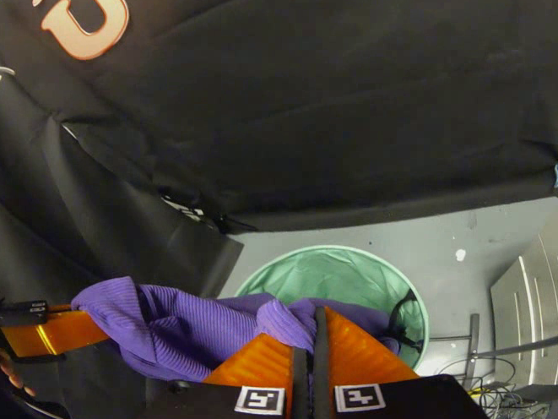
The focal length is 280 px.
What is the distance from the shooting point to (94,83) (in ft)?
1.836

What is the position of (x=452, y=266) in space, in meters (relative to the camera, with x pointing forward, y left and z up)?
(0.767, -0.584, -0.230)

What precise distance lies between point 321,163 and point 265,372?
737 millimetres

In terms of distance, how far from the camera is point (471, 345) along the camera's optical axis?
567 mm

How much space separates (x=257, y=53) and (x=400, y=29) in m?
0.323

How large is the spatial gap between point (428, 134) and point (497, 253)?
1.770ft

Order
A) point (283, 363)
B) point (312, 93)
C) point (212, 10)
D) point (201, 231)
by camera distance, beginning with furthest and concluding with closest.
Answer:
point (201, 231) > point (312, 93) > point (212, 10) > point (283, 363)

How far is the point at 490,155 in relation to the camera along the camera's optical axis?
0.627 metres

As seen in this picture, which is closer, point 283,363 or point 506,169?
point 283,363

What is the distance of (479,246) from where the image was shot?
29.45 inches

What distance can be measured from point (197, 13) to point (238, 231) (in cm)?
94.1

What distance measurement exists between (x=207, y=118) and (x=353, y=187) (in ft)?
1.663

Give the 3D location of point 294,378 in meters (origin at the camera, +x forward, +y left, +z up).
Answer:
(0.074, -0.003, -0.065)

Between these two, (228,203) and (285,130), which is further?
(228,203)

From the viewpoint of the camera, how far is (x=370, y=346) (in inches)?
3.63

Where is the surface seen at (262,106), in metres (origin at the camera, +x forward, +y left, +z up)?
(0.630, 0.044, 0.292)

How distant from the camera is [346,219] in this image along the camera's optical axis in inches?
38.71

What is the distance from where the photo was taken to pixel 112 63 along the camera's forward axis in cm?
51.4

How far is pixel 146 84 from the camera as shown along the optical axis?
0.579 metres

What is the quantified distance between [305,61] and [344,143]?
278mm

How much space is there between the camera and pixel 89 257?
83.8 centimetres

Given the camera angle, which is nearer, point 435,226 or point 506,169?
point 506,169

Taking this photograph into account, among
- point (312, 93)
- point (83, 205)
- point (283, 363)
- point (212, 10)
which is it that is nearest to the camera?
point (283, 363)
